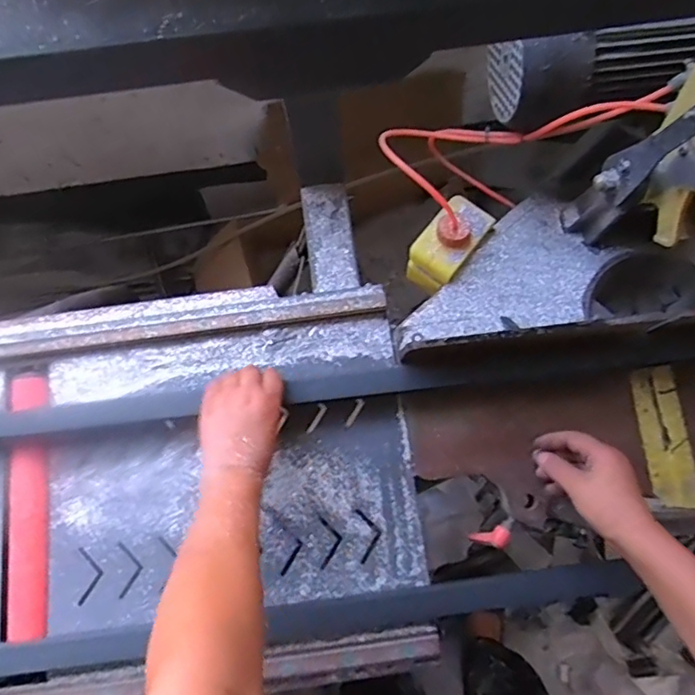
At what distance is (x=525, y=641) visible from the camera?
1240 millimetres

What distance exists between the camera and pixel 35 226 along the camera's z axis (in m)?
1.292

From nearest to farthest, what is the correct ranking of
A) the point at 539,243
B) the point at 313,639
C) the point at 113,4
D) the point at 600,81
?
the point at 113,4, the point at 600,81, the point at 313,639, the point at 539,243

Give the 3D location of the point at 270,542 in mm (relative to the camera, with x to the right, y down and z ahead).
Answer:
(-82, 208, 632)

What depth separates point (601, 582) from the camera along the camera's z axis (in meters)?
0.572

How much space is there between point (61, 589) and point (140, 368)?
9.60 inches

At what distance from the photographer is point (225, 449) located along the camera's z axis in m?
0.548

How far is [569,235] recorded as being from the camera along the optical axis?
671 mm

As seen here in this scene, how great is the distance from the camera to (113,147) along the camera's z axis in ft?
3.621

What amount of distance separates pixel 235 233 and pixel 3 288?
66.8 centimetres

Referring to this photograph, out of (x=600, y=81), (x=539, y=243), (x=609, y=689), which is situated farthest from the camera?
(x=609, y=689)

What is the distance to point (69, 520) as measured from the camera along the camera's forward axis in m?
0.645

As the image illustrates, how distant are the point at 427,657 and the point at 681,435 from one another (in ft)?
1.177

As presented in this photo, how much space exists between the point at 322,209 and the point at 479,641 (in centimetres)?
91.5

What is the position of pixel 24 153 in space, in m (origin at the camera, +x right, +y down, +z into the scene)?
(-0.630, -0.381, 1.091)

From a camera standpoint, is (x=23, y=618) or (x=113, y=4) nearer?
(x=113, y=4)

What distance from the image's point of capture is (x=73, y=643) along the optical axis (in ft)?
2.011

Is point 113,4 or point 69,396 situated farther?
point 69,396

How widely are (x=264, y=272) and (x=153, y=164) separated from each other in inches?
12.61

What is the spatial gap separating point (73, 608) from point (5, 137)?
876 millimetres

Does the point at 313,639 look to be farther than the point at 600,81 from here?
Yes

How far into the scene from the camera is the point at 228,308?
680 millimetres

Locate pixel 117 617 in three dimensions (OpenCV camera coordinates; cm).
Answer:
(-23.8, 27.8, 61.8)
